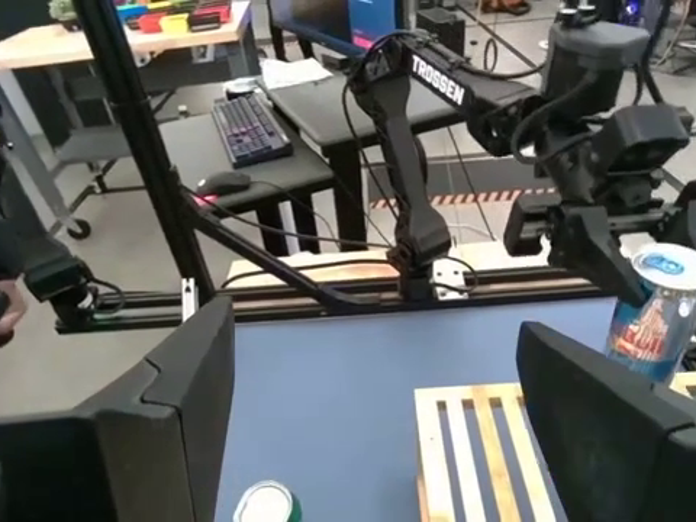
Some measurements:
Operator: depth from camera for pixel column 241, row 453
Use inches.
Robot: 24.1 in
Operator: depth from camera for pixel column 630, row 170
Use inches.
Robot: 15.0 in
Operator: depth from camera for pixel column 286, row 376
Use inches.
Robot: 27.8 in
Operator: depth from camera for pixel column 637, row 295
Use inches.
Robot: 12.9 in
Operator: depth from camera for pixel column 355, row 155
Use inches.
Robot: 43.8 in
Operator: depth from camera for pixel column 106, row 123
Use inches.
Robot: 116.0 in
